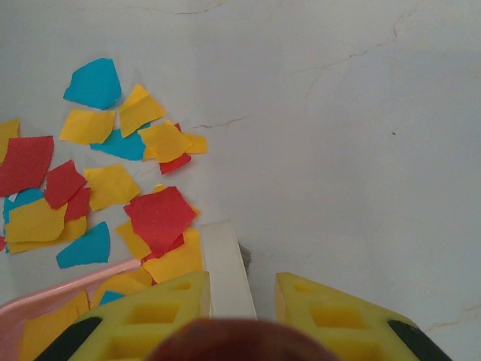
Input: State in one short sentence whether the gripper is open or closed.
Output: The gripper is open.
Input: Tell me: the item @ 225,267 or the red scrap @ 159,213, which is nearer the camera?
Output: The item @ 225,267.
Input: gripper aperture needed for the red scrap @ 159,213?
Output: 5.2 cm.
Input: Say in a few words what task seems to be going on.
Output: Clearing up colourful scraps
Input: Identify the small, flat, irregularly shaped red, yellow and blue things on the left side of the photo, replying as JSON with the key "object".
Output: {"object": "scraps of paper"}
